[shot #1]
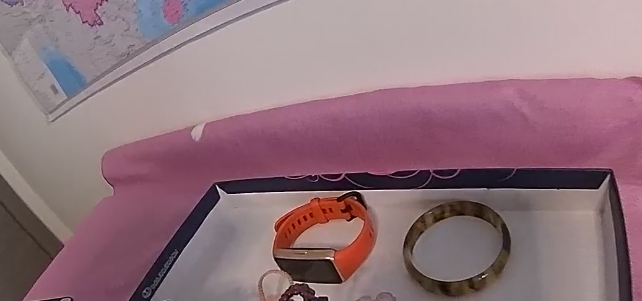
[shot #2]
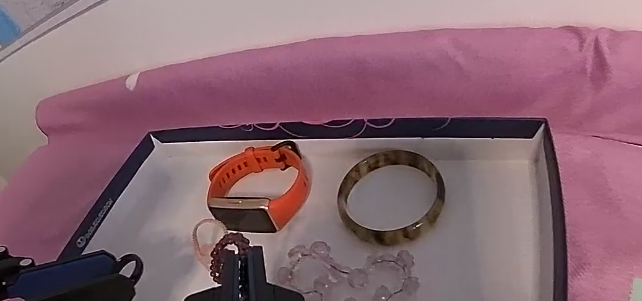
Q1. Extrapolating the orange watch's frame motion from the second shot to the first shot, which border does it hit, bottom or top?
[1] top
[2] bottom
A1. [2] bottom

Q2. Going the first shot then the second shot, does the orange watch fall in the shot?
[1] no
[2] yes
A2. [1] no

